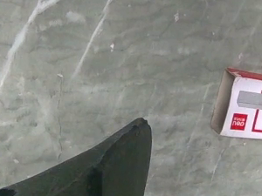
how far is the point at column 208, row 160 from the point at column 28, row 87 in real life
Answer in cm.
11.3 centimeters
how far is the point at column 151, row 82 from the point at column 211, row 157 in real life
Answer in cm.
6.5 centimeters
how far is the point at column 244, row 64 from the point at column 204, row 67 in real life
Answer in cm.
2.6 centimeters
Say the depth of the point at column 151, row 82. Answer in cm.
21.6 centimeters
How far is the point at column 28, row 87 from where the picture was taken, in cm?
20.5 centimeters
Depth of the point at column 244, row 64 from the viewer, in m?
0.223 meters
